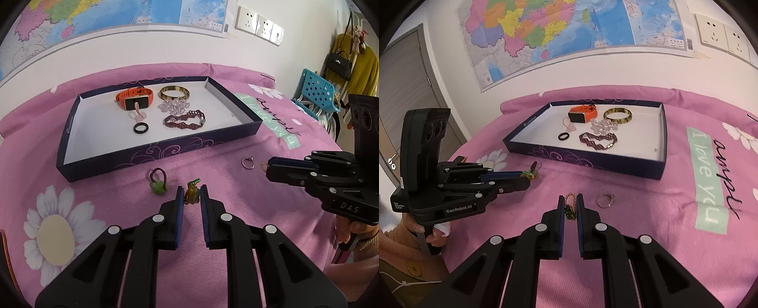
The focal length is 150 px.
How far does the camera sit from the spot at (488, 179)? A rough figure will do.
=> 147 millimeters
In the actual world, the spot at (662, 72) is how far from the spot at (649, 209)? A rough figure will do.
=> 331 millimeters
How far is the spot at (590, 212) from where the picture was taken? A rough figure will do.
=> 96 millimeters
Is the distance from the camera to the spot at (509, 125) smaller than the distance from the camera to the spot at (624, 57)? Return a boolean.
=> false
